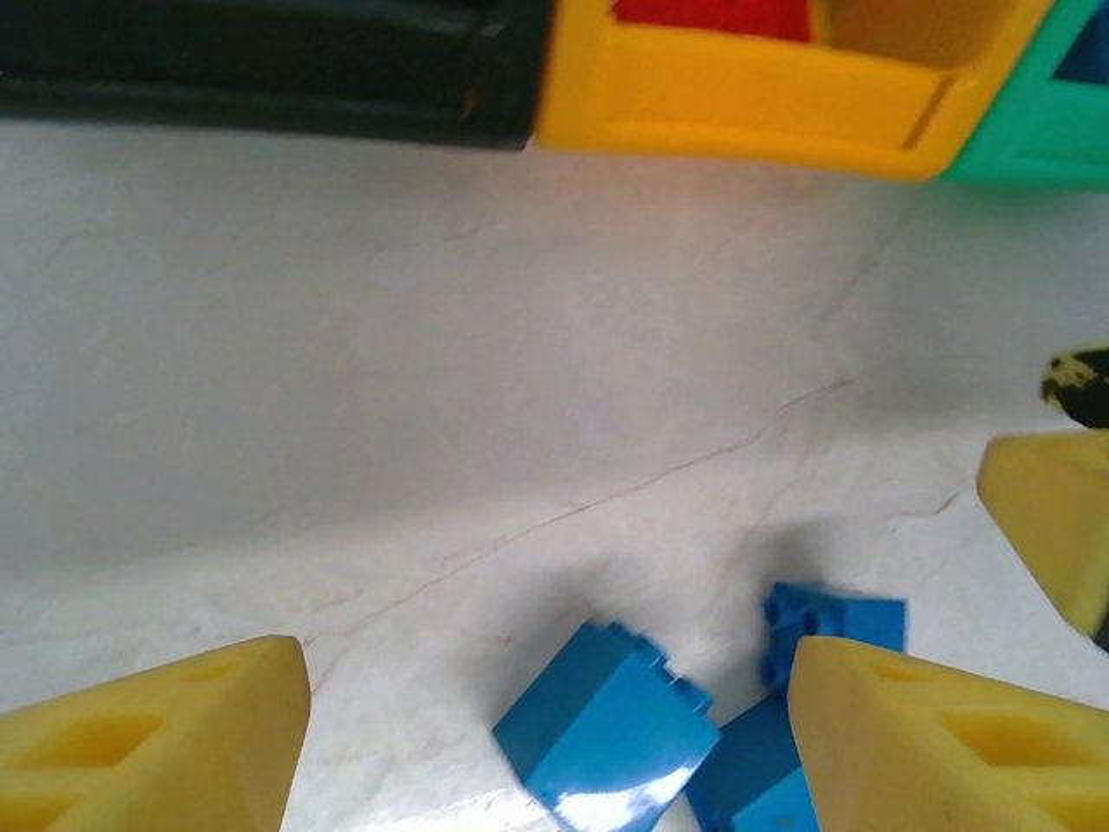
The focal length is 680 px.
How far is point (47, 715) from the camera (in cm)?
6.8
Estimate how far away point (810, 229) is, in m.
0.214
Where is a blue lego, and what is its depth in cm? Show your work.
Position in the image: (610, 732)
Opposite edges: (541, 675), (677, 793)
Size in the image = sqrt((677 - 541)^2 + (793 - 675)^2) = 180 px
Real size ≈ 4.2 cm
Depth = focal length * real size / size in the image = 680 * 4.2 / 180 = 15.9 cm
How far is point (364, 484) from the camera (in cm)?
17.0
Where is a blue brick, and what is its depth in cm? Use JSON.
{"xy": [749, 787], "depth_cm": 16.3}
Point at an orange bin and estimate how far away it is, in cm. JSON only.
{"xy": [884, 99], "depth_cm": 17.2}
